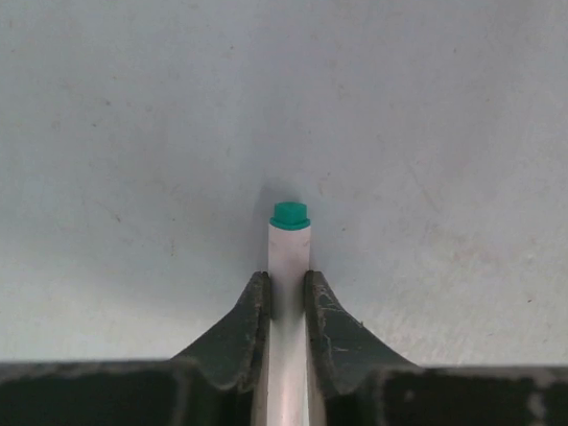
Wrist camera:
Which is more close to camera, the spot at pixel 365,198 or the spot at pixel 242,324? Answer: The spot at pixel 242,324
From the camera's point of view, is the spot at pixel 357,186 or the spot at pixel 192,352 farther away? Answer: The spot at pixel 357,186
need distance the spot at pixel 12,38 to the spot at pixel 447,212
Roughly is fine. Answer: 14 cm
